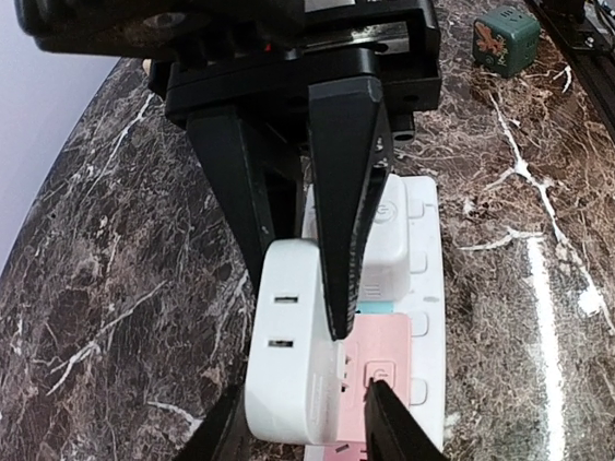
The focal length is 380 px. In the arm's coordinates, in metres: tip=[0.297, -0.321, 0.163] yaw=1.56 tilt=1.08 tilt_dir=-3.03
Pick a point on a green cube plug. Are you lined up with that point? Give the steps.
Green cube plug: pixel (506, 34)
Where the gripper would land if lowered vertically: (308, 399)
Offset right in the picture ≈ 0.192 m
Offset up in the picture ≈ 0.308 m
Picture right, in the arm's axes = (cos(yaw), sin(yaw)) = (cos(1.56), sin(1.56)) = (0.011, 1.000)
Picture up, in the arm's axes = (-sin(yaw), cos(yaw)) = (-1.000, 0.011)
Move = offset right * picture right + offset up * picture up = 0.192 * (0.011, 1.000) + 0.308 * (-1.000, 0.011) = (-0.306, 0.195) m
New position = tip + move = (0.297, -0.321) + (-0.306, 0.195) = (-0.009, -0.126) m
Distance to move = sqrt((-0.306)^2 + 0.195^2) = 0.363 m
Lined up (within 0.02 m)? 0.363 >= 0.02, so no
